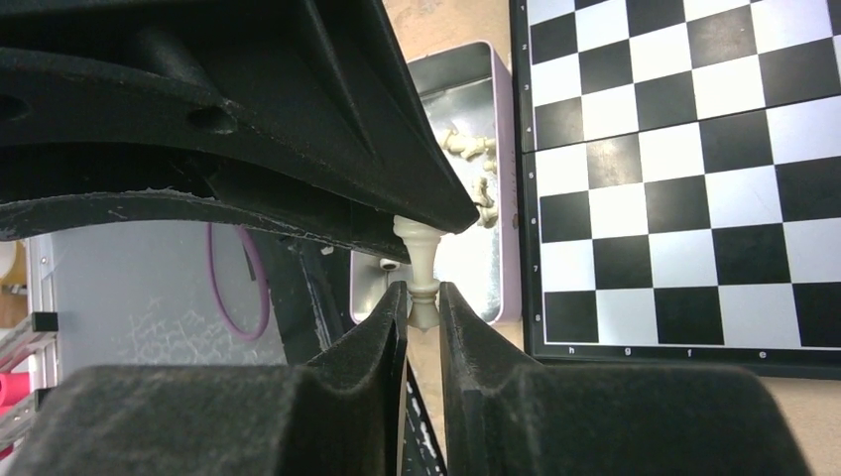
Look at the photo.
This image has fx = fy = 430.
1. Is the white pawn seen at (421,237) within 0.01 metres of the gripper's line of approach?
no
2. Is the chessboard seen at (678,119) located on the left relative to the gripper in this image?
no
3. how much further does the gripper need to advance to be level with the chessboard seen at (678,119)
approx. 0.133 metres
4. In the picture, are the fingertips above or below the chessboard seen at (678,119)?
below
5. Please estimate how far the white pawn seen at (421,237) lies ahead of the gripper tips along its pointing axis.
approx. 0.006 metres
